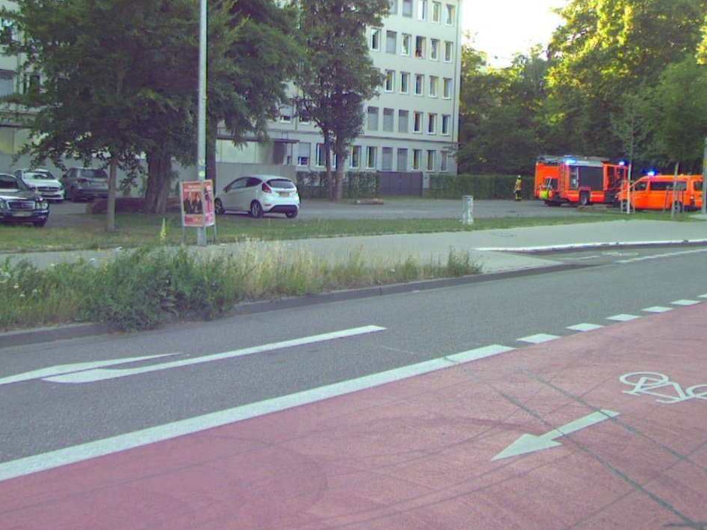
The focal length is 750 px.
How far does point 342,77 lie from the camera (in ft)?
133

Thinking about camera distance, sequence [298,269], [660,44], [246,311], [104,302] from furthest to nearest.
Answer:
[660,44] > [298,269] > [246,311] > [104,302]

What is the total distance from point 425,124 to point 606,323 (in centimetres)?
5919

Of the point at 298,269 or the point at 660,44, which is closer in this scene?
the point at 298,269

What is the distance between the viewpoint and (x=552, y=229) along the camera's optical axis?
2264 cm

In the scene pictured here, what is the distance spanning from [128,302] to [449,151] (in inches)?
2492

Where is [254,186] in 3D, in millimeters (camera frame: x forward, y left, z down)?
(25434, 3446, -2594)

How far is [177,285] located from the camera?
8.51 meters

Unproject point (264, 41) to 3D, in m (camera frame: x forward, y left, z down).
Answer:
(21.78, 2.68, -6.44)

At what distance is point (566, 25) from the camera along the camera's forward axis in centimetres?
7198

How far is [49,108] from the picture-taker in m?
15.2

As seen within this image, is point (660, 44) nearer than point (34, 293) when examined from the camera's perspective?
No

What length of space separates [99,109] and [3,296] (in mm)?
8512

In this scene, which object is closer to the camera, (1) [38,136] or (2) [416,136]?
(1) [38,136]

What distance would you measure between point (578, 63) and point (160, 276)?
59.8m

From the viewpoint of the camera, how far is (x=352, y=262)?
11468 millimetres

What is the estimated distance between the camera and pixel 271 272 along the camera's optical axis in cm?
990

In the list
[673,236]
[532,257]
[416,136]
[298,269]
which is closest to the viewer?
[298,269]

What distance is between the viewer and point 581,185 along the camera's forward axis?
49516 mm

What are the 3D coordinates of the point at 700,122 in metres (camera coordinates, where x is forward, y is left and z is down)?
(31.45, -13.68, -5.54)

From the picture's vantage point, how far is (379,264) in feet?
38.1

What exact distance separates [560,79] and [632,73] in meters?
17.2

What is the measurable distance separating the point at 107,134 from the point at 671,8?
53.3 metres
